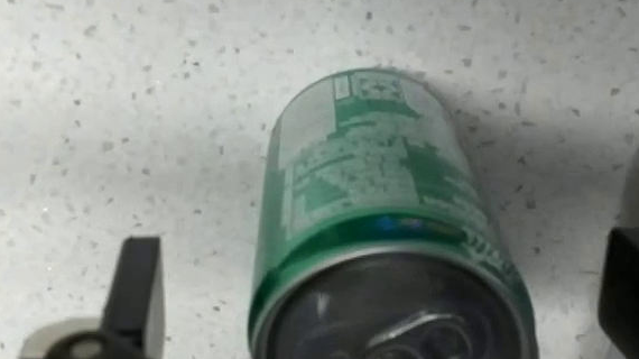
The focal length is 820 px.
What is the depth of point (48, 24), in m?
0.241
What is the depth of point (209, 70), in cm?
24.2
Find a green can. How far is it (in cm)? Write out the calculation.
Pixel: (388, 320)
Edges: (254, 268), (502, 248)
Apparent size = sqrt((502 - 254)**2 + (268 - 248)**2) = 249 px
Physical size ~ 4.8 cm
Distance from the camera = focal length * physical size / apparent size = 820 * 4.8 / 249 = 15.8 cm
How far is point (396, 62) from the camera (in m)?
0.237
